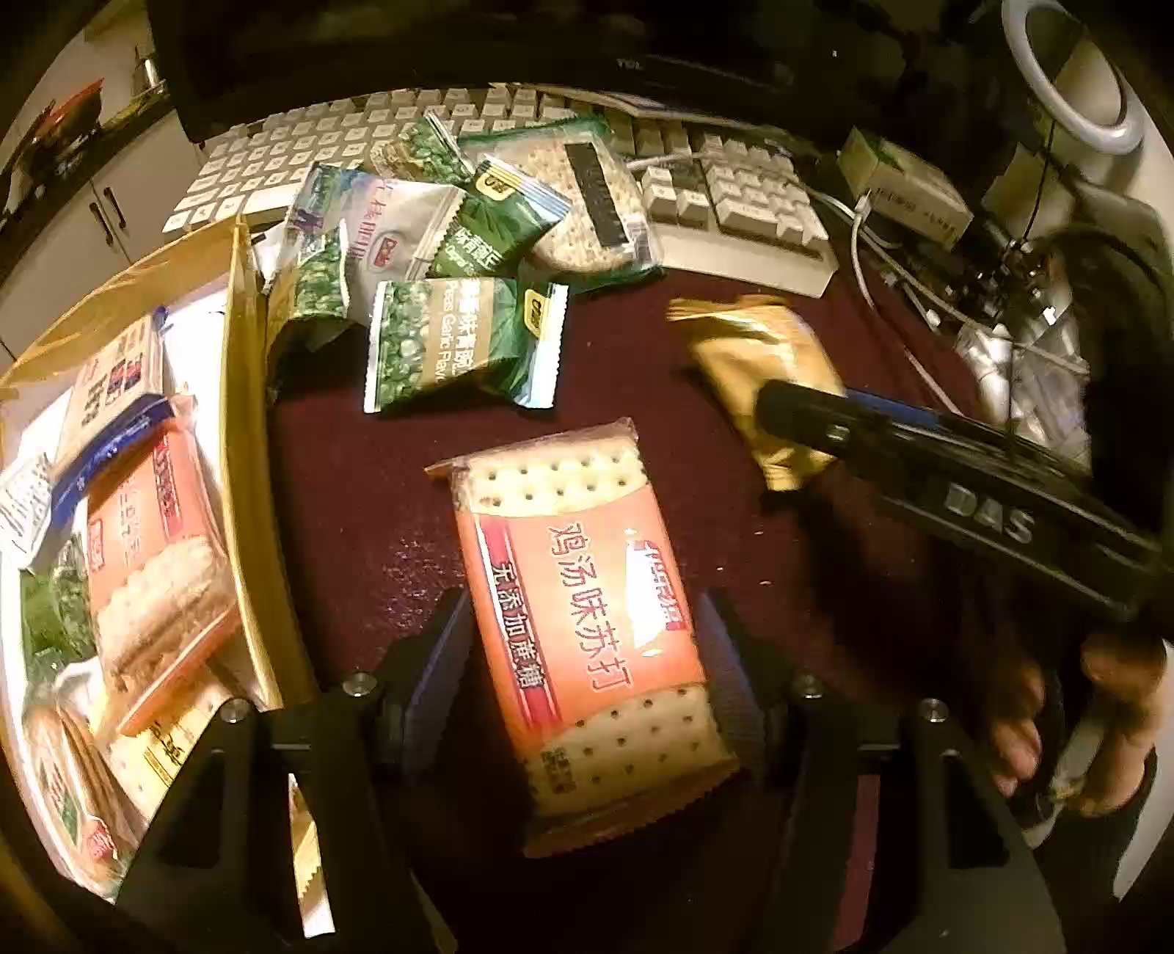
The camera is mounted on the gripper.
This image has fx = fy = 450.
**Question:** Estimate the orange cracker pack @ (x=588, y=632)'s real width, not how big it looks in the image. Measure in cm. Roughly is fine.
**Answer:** Approximately 5 cm

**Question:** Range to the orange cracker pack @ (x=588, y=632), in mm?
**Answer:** Approximately 107 mm

